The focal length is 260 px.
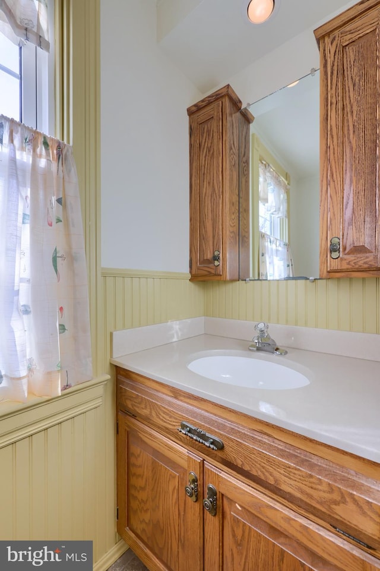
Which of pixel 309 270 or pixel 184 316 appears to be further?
pixel 184 316

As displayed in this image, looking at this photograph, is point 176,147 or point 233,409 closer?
point 233,409

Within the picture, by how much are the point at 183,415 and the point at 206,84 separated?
70.5 inches

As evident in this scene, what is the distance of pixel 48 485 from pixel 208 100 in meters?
1.88

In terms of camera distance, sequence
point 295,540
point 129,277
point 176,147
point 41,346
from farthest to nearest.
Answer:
point 176,147
point 129,277
point 41,346
point 295,540

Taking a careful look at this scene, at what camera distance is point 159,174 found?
1.35 m

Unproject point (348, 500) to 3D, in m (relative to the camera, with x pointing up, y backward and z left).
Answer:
(-0.44, -0.53, -0.32)

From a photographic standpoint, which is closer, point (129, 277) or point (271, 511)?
point (271, 511)

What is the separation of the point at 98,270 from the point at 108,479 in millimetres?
906

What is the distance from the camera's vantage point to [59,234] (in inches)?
36.7

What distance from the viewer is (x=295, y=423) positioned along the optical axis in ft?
1.90

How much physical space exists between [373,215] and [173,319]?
1.00 meters

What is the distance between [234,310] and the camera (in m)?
1.51

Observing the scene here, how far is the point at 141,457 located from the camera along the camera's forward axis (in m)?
1.02

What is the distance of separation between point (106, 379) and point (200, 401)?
48cm

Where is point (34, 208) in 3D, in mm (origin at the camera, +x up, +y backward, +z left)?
(256, -857, 518)

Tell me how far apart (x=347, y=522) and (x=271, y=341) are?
0.71 m

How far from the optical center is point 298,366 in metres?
1.00

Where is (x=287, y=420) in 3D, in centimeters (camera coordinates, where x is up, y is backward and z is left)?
(-31, -59, -22)

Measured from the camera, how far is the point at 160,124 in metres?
1.35

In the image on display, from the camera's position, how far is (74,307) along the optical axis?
973mm

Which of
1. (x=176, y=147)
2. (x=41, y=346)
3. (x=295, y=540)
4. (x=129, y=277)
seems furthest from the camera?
(x=176, y=147)

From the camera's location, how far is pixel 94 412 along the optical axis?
106 centimetres
